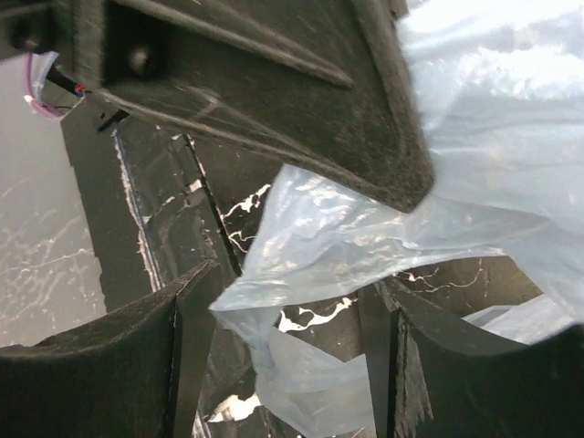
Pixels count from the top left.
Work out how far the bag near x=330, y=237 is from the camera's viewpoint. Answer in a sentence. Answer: The bag near x=330, y=237 appears at a camera distance of 10.4 cm.
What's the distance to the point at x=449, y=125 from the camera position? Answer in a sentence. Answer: The point at x=449, y=125 has a depth from the camera of 8.6 cm.
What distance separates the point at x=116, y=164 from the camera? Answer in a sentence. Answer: The point at x=116, y=164 appears at a camera distance of 36.0 cm.
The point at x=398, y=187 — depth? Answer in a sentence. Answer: The point at x=398, y=187 has a depth from the camera of 9.4 cm.
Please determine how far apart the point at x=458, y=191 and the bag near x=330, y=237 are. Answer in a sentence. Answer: The 3D distance between the point at x=458, y=191 and the bag near x=330, y=237 comes to 3.4 cm.
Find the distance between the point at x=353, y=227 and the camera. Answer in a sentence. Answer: The point at x=353, y=227 sits 10.3 cm from the camera.
